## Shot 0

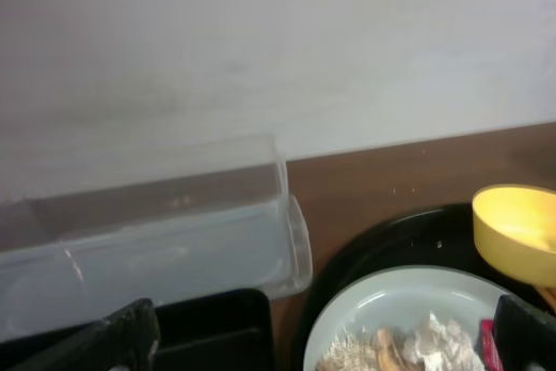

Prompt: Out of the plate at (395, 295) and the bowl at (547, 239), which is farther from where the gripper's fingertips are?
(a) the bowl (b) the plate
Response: (a) the bowl

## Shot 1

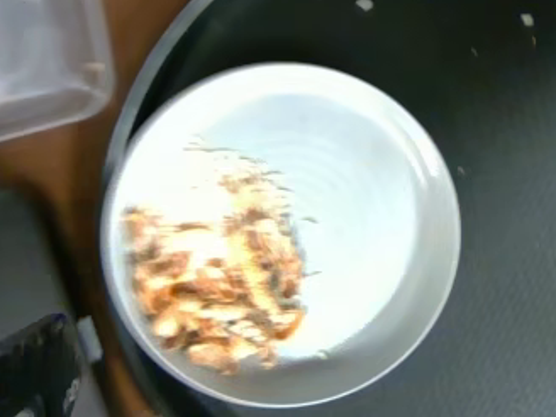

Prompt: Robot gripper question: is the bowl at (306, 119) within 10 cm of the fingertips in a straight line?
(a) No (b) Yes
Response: (a) No

